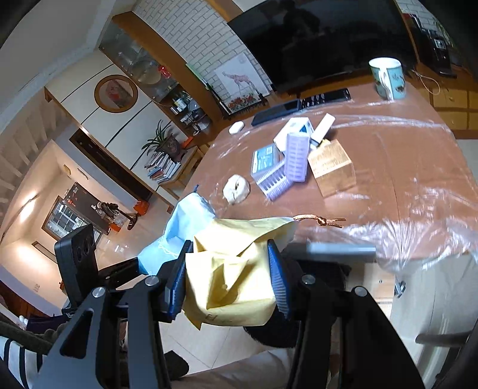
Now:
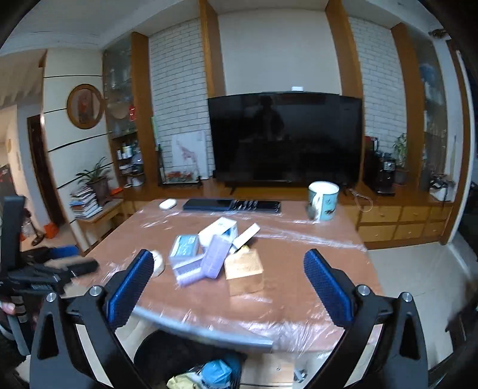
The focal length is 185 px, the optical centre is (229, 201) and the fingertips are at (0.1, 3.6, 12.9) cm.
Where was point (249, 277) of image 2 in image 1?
[338, 171]
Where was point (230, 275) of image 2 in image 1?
[318, 172]
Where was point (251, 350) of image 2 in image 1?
[354, 260]
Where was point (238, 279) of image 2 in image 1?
[328, 175]
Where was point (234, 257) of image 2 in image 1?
[318, 153]
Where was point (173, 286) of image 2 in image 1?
[263, 203]
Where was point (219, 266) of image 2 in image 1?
[304, 167]
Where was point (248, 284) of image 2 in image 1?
[339, 179]
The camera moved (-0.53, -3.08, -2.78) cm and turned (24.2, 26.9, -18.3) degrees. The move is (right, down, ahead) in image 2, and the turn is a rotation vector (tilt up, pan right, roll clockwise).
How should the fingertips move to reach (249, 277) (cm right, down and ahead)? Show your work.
Same point in image 1: (338, 171)
Lens distortion: too large to triangulate
Depth ≈ 27.2 cm
Right of the camera ≈ 3.0 cm
Down from the camera ≈ 12.0 cm
From the fingertips = (right, down, depth) - fingertips = (3.0, 12.0, 27.2) - (0.1, 3.6, 12.9) = (2.9, 8.4, 14.3) cm
Between the fingers? no
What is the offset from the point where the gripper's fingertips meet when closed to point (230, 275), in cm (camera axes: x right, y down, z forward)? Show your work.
Same point in image 1: (318, 172)
Lens distortion: too large to triangulate
Depth ≈ 27.3 cm
Right of the camera ≈ 0.1 cm
Down from the camera ≈ 11.5 cm
From the fingertips = (right, down, depth) - fingertips = (0.1, 11.5, 27.3) - (0.1, 3.6, 12.9) = (0.0, 7.9, 14.4) cm
Between the fingers? no
